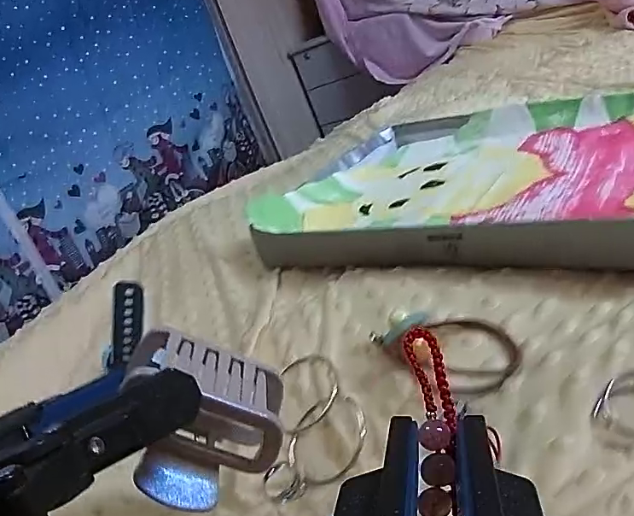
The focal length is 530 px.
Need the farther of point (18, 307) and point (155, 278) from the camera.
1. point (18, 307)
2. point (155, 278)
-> 1.
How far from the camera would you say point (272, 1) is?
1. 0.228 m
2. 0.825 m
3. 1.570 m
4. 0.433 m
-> 3.
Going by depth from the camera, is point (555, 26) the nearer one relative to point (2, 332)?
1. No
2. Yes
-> 1.
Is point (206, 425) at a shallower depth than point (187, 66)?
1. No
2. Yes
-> 2.
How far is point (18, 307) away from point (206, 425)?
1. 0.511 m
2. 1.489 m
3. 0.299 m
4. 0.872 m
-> 4.
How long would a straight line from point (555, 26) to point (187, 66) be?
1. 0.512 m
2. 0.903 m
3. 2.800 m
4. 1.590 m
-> 2.
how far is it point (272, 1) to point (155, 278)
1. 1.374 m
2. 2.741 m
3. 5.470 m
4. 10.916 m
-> 1.
